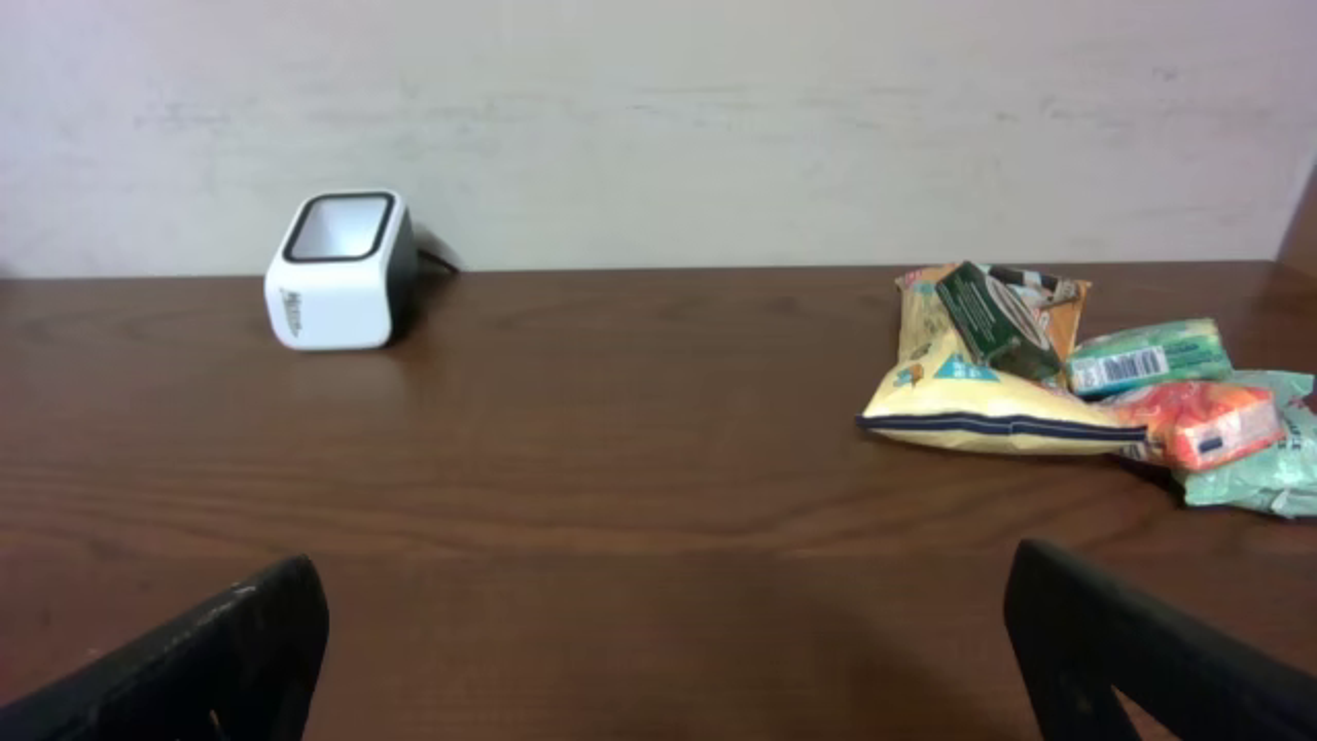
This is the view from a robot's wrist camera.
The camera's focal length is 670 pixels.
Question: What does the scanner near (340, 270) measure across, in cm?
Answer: roughly 10.8 centimeters

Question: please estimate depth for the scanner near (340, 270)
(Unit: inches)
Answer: roughly 18.8 inches

